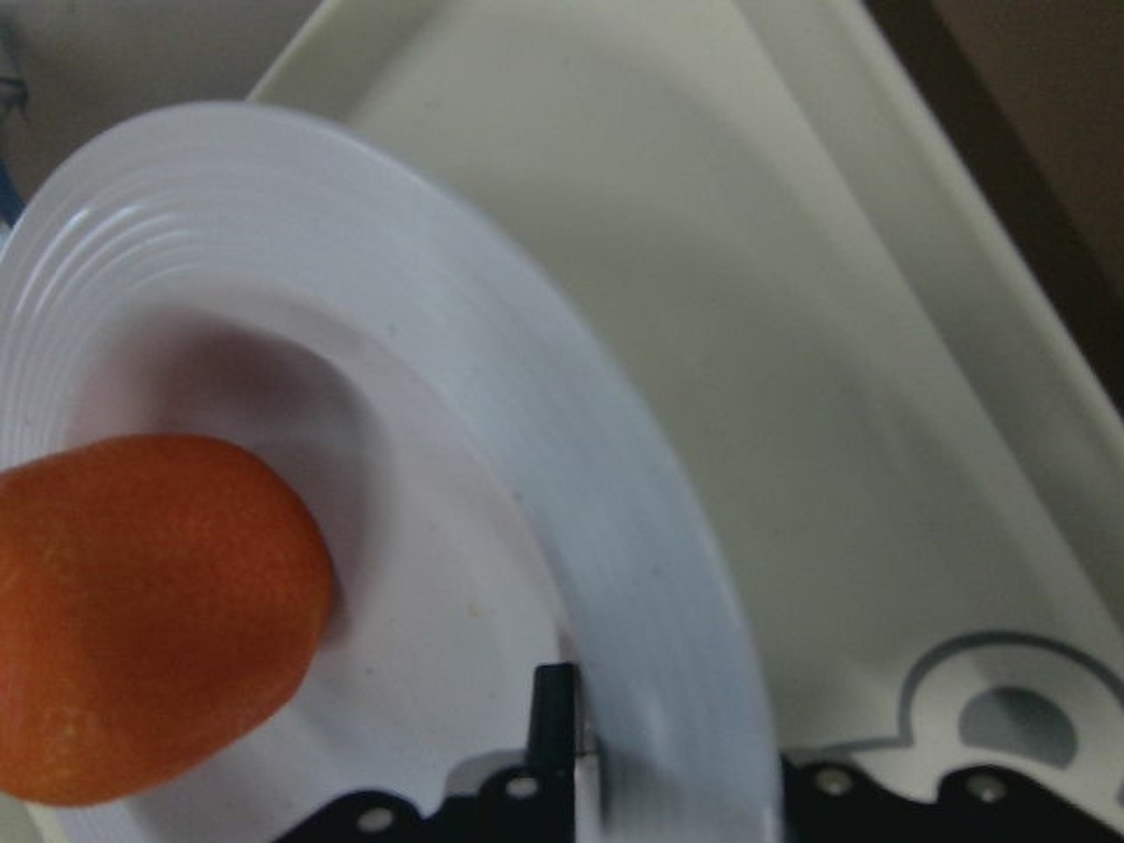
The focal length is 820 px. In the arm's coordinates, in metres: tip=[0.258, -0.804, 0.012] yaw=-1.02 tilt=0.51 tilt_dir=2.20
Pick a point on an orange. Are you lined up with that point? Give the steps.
Orange: at (165, 566)
Spot straight below the gripper: (633, 706)
Error right in the image ≈ -0.076 m
Error up in the image ≈ 0.033 m
Image right, in the arm's axes = (cos(yaw), sin(yaw)) = (cos(-1.02), sin(-1.02)) = (0.523, -0.852)
Image up, in the arm's axes = (-sin(yaw), cos(yaw)) = (0.852, 0.523)
Move = error right * image right + error up * image up = -0.076 * (0.523, -0.852) + 0.033 * (0.852, 0.523) = (-0.012, 0.082) m
New position = tip + move = (0.258, -0.804) + (-0.012, 0.082) = (0.246, -0.722) m
Length of the move = sqrt((-0.012)^2 + 0.082^2) = 0.083 m
Lined up (within 0.02 m)? 0.083 >= 0.02, so no
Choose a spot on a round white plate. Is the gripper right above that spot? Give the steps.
Round white plate: at (229, 271)
Spot straight below the gripper: (633, 706)
Error right in the image ≈ -0.064 m
Error up in the image ≈ 0.087 m
Image right, in the arm's axes = (cos(yaw), sin(yaw)) = (cos(-1.02), sin(-1.02)) = (0.523, -0.852)
Image up, in the arm's axes = (-sin(yaw), cos(yaw)) = (0.852, 0.523)
Move = error right * image right + error up * image up = -0.064 * (0.523, -0.852) + 0.087 * (0.852, 0.523) = (0.041, 0.100) m
New position = tip + move = (0.258, -0.804) + (0.041, 0.100) = (0.299, -0.704) m
Length of the move = sqrt(0.041^2 + 0.100^2) = 0.108 m
Lined up (within 0.02 m)? 0.108 >= 0.02, so no
